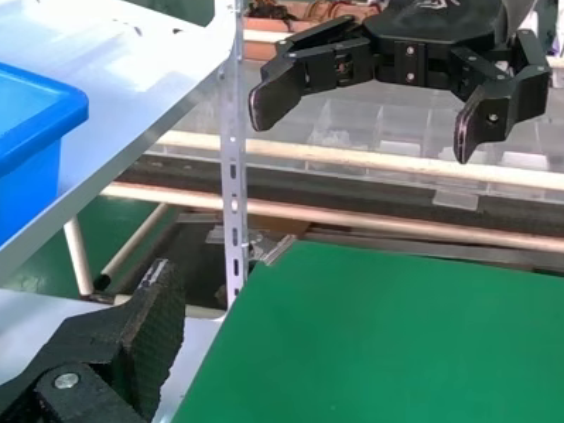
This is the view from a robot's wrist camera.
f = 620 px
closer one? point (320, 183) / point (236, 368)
For point (320, 183) versus point (236, 368), closer to the camera is point (236, 368).

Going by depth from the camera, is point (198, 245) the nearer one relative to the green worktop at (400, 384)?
No

